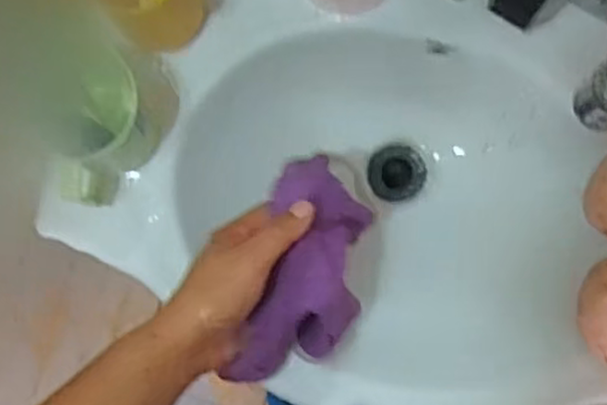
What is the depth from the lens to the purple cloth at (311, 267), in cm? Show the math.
Edges: (321, 155), (255, 383)
Actual size across the view: about 18.0 cm
Apparent size = sqrt((321 - 255)^2 + (383 - 155)^2) = 237 px
Focal length: about 720 px
Depth = focal length * actual size / apparent size = 720 * 18.0 / 237 = 54.7 cm
